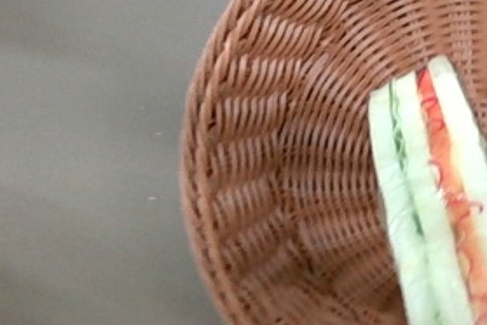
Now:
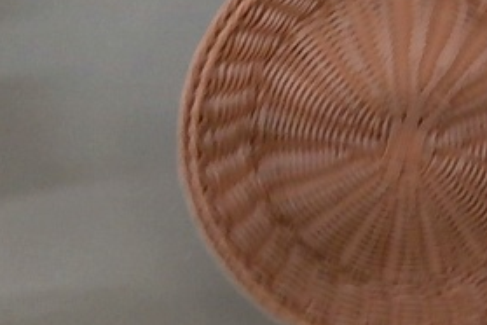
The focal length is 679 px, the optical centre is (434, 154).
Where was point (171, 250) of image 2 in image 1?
[135, 183]
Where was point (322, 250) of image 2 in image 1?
[314, 264]
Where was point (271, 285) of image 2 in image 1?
[238, 279]
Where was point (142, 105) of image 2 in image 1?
out of view
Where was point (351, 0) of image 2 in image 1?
out of view
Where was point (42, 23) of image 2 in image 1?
out of view
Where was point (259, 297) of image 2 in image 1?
[219, 289]
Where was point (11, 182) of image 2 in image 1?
out of view
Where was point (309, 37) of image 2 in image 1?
out of view
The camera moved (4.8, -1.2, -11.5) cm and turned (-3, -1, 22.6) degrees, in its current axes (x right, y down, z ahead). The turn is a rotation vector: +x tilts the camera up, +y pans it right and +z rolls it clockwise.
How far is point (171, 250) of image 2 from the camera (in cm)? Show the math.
In image 1: (135, 183)
Lens distortion: small
Corrected for the turn = (135, 183) rotated by (3, 1, -22.6) degrees = (177, 257)
Disparity in y = 257 - 250 = 7 px, too small to triangulate
Depth ≈ 51.4 cm
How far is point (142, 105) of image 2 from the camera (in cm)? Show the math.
In image 1: out of view, so can't triangulate
Depth ≈ 48.6 cm
